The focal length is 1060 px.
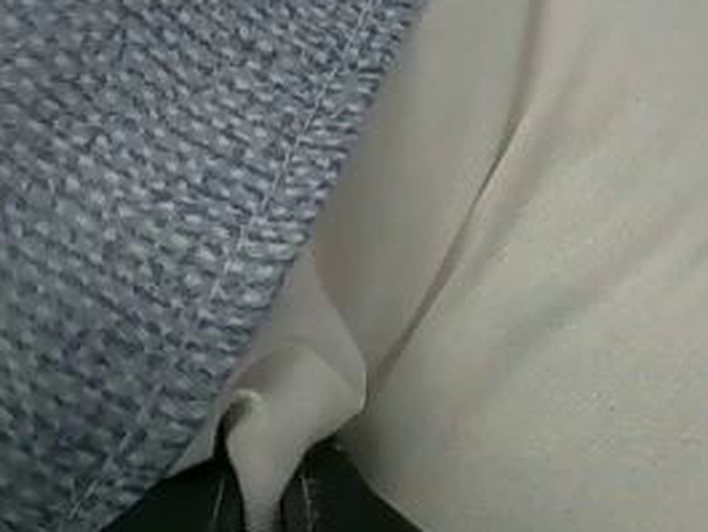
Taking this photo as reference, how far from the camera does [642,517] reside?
6.29 inches

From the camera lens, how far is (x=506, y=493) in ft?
0.516

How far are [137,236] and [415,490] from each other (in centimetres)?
6.6

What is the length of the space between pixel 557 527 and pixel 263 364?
0.181ft

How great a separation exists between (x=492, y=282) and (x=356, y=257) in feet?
0.083

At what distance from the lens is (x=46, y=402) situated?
0.345ft

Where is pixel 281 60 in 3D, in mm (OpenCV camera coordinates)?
(-10, -26, 131)

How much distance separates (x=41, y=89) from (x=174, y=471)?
4.5 cm

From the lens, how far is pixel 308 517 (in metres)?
0.098

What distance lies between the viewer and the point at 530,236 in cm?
17.1

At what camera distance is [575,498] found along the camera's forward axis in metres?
0.159

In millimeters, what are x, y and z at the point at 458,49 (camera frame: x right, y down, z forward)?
(15, -33, 162)

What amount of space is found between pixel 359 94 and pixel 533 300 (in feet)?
0.167

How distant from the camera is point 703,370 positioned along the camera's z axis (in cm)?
17.2

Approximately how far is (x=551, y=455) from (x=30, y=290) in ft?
0.287

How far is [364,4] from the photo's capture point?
0.463ft

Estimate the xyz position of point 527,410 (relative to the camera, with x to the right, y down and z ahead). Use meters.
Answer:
(0.026, 0.022, 0.163)

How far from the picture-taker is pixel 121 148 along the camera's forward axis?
116 mm
